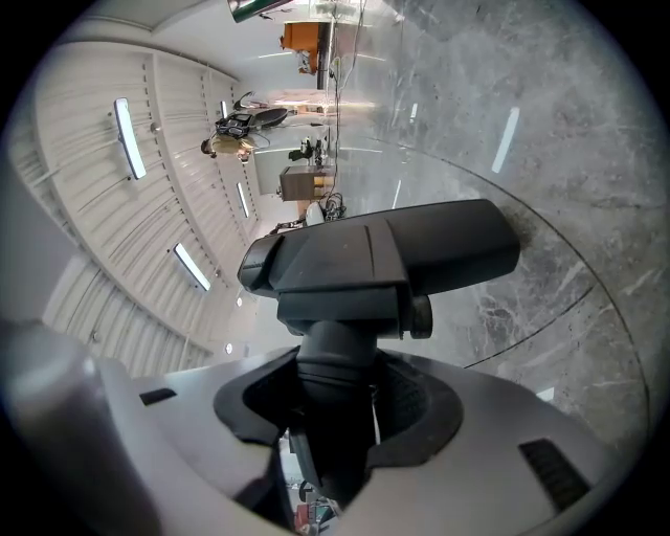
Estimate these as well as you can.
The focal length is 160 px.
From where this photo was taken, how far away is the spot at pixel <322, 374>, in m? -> Close to 0.069 metres.
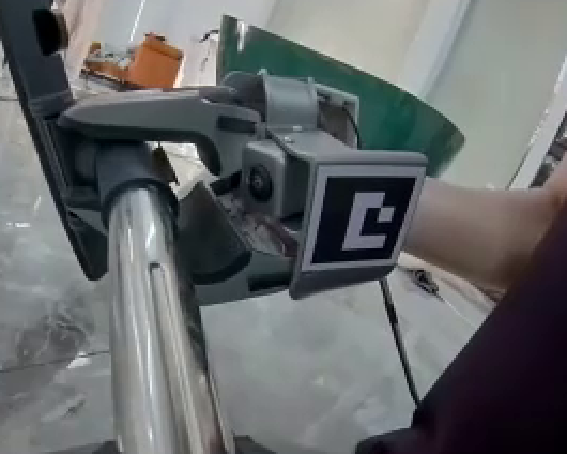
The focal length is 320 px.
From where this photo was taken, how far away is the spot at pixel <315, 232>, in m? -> Close to 0.148 metres.
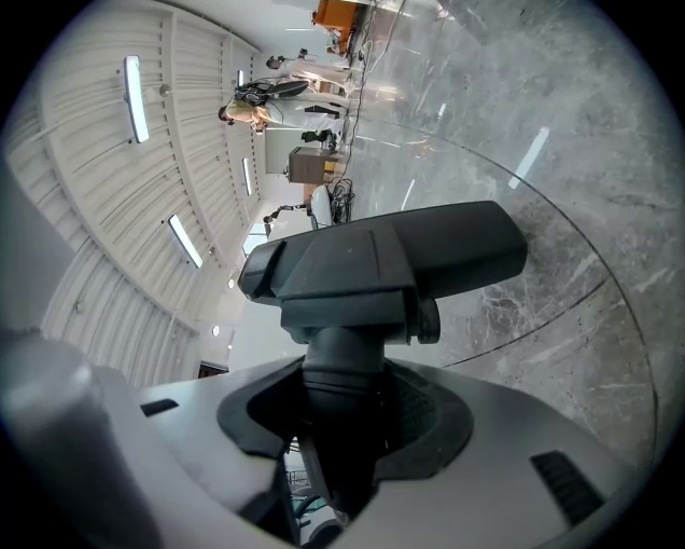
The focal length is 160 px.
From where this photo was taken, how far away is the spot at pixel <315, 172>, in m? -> Close to 2.298 metres.
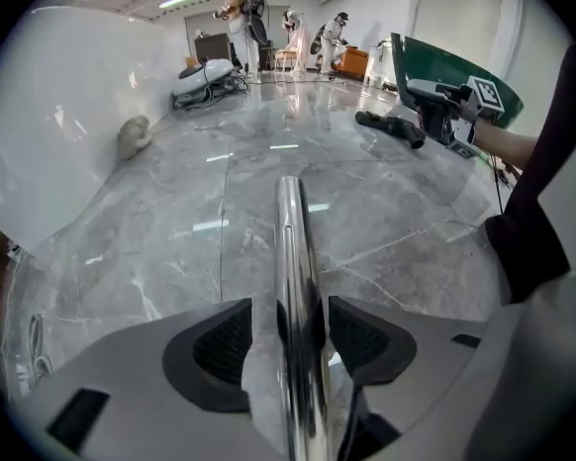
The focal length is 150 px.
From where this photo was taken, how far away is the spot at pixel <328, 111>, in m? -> Close to 0.443 metres.
